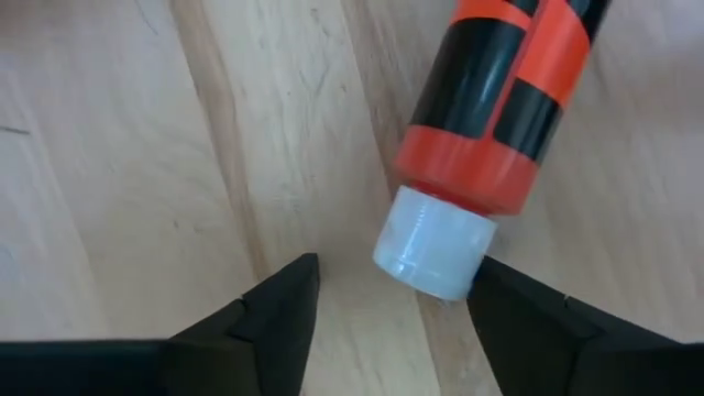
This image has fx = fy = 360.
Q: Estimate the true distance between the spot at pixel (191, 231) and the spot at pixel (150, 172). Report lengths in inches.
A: Approximately 0.8 inches
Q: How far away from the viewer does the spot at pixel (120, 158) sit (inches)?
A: Approximately 4.1 inches
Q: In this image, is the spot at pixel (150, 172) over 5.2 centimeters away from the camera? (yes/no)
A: Yes
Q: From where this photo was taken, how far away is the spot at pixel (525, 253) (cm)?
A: Approximately 11.2 centimeters
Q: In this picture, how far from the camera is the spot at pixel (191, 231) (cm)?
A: Approximately 10.6 centimeters
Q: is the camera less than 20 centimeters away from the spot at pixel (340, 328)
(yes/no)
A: Yes
